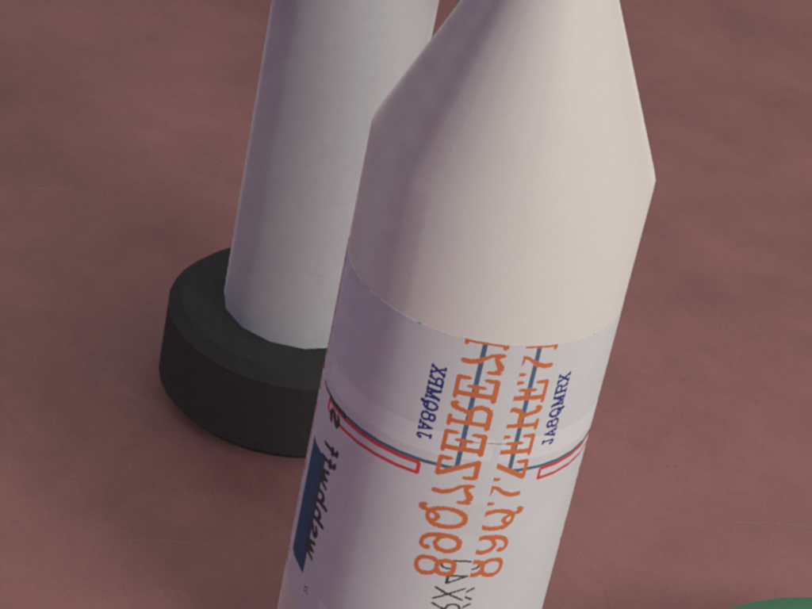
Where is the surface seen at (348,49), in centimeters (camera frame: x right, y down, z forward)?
(-1.8, -7.9, 76.5)

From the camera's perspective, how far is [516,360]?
637 mm

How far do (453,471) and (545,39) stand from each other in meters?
0.122

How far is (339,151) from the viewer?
784 millimetres

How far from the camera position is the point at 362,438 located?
66.2cm

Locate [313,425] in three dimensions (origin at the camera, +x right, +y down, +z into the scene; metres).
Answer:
(-0.026, 0.034, 0.691)

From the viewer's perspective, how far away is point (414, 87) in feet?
2.060

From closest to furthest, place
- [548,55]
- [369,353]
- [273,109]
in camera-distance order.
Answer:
1. [548,55]
2. [369,353]
3. [273,109]

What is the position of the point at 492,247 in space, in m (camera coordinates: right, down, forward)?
(0.022, -0.014, 0.618)

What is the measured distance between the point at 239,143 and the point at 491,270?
1.308 feet

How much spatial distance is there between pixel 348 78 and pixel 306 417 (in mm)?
119

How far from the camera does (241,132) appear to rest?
101.4cm

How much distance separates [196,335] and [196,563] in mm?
85

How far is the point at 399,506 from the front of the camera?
0.665 meters

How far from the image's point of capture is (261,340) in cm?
82.4

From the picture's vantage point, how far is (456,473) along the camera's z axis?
0.655m

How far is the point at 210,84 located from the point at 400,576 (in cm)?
41.3

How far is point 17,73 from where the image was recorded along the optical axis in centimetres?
102.2

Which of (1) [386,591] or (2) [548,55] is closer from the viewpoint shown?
(2) [548,55]

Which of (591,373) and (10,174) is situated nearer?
(591,373)

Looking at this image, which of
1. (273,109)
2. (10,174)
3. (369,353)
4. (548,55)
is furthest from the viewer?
(10,174)

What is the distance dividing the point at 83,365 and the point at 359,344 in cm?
22.5

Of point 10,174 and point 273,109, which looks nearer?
point 273,109
